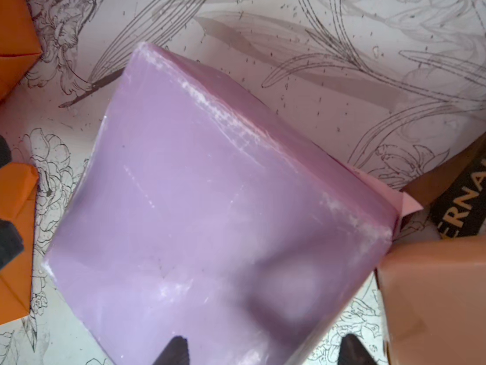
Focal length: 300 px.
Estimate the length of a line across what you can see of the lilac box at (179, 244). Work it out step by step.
Physical size ≈ 12.9 cm
Edge pixels: (85, 172), (313, 348)
Apparent size = √((313 - 85)² + (348 - 172)²) = 288 px
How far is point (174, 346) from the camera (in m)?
0.088
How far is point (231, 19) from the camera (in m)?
0.207
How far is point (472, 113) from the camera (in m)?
0.150
